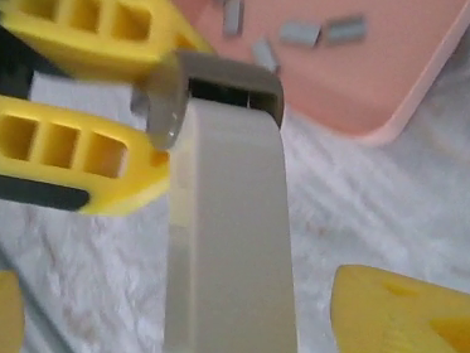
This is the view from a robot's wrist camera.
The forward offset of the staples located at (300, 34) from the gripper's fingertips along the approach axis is 23 centimetres.
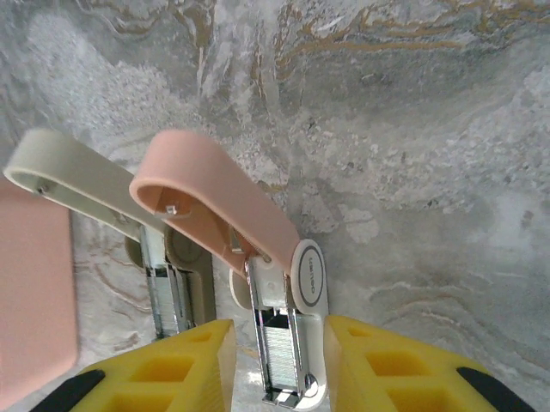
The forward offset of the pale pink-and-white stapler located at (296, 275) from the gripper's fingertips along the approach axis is 2 centimetres.
